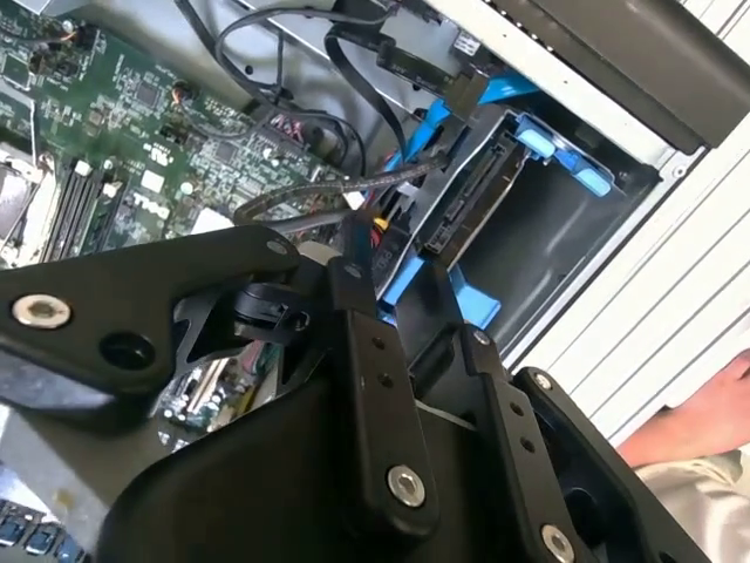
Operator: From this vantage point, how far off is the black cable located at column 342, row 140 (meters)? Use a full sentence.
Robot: The black cable located at column 342, row 140 is at a depth of 0.322m.
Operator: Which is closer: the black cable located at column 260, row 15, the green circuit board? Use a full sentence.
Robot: Comparing the black cable located at column 260, row 15 with the green circuit board, the nearer to the camera is the black cable.
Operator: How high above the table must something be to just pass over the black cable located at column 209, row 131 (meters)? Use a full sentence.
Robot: The top of the black cable located at column 209, row 131 is 0.023m above the table.
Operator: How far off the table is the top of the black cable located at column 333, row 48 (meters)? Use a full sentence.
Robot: The top of the black cable located at column 333, row 48 is 0.111m above the table.
